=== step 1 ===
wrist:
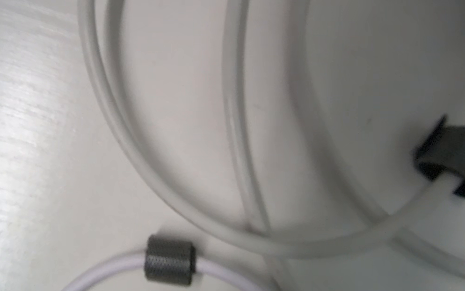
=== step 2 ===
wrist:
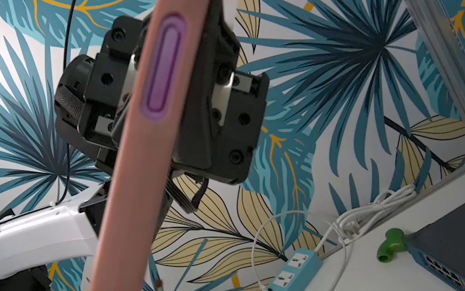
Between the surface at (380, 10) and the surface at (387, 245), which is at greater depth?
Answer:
surface at (380, 10)
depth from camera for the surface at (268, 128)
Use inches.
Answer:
28
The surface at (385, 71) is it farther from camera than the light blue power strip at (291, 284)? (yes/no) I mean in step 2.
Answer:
Yes
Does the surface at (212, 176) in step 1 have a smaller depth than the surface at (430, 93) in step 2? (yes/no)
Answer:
Yes
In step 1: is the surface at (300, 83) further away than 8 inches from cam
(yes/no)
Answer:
No
